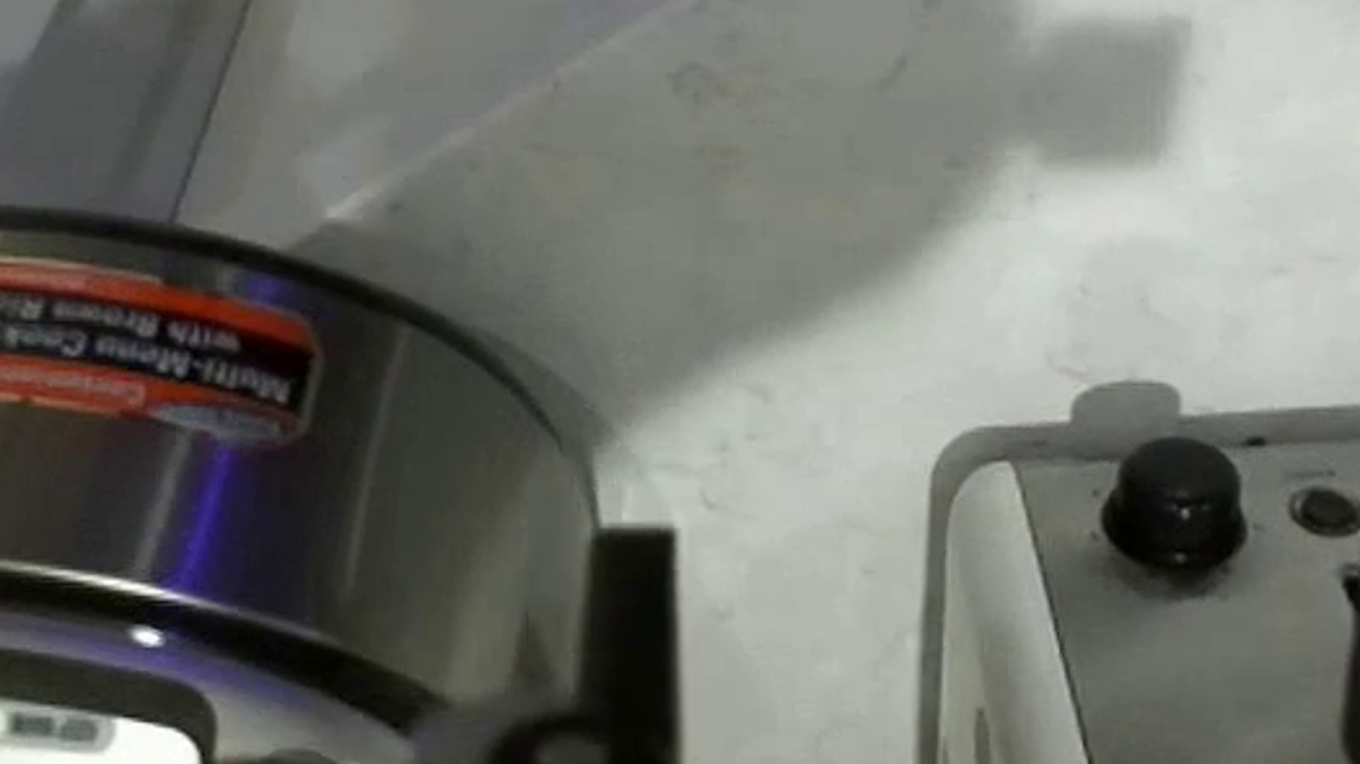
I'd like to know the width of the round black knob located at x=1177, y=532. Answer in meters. 0.028
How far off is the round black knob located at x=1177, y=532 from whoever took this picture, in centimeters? 40.2
